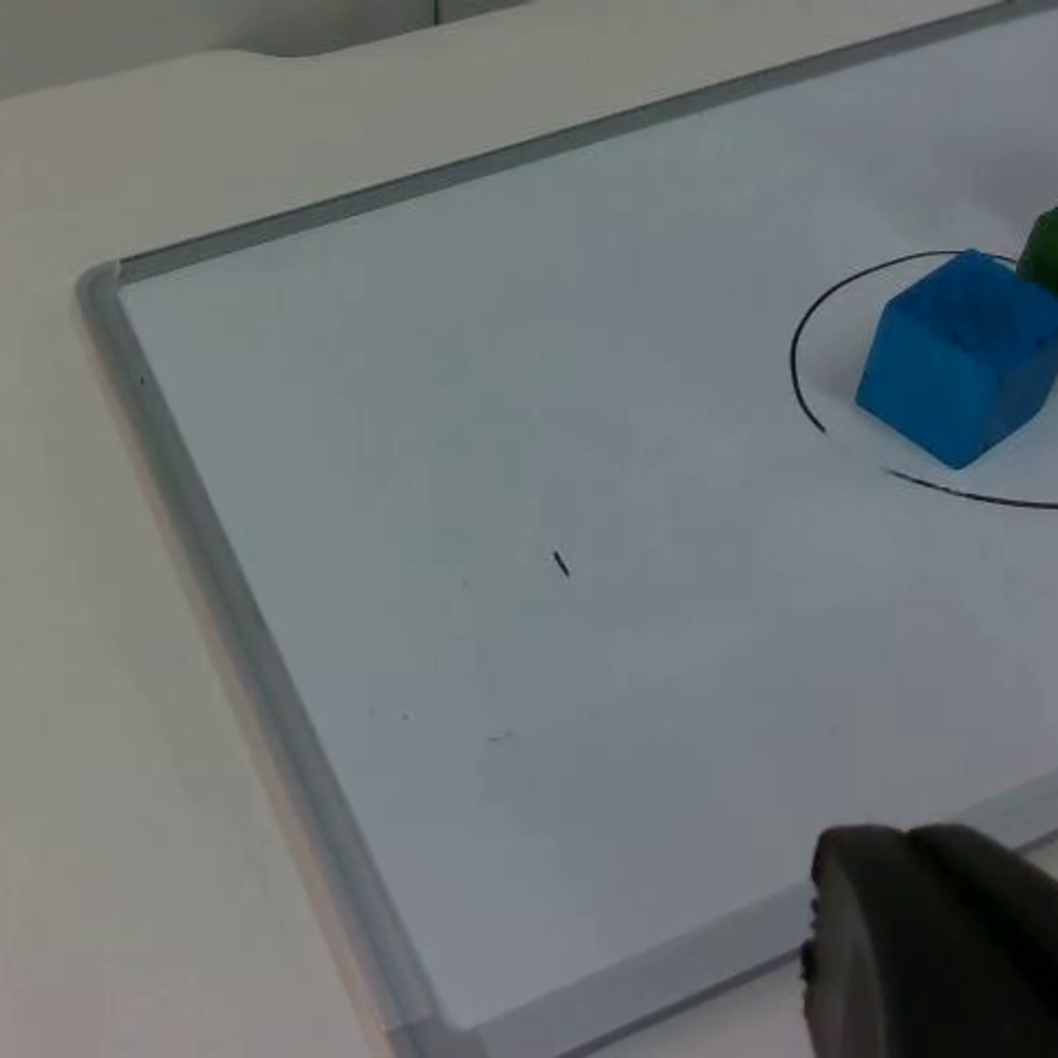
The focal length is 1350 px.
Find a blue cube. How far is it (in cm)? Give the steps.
Position in the image: (968, 353)
Endpoints: (913, 442), (1011, 275)
Span in the image = sqrt((1011 - 913)**2 + (442 - 275)**2) = 194 px
Actual span ~ 6.8 cm
Depth = focal length * actual span / span in the image = 1350 * 6.8 / 194 = 47.3 cm
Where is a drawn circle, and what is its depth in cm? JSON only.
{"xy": [1021, 472], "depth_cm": 50.6}
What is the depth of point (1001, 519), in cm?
49.4
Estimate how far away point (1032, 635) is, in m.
0.461
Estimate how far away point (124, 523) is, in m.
0.515
